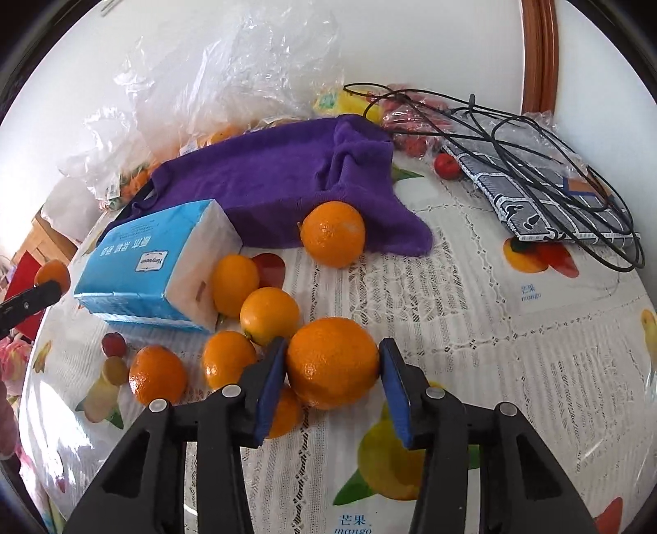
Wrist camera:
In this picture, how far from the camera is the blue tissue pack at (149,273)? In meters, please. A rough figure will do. Along the camera's viewing axis, the blue tissue pack at (149,273) is 0.12 m out.
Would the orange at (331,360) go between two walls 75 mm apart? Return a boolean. True
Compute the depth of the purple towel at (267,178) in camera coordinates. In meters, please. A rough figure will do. From the lens, the purple towel at (267,178) is about 0.27 m away.
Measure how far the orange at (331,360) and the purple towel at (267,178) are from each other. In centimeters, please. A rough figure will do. The estimated distance from the purple towel at (267,178) to the orange at (331,360) is 24 cm.
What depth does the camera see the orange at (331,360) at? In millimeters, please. In camera coordinates, the orange at (331,360) has a depth of 98 mm.
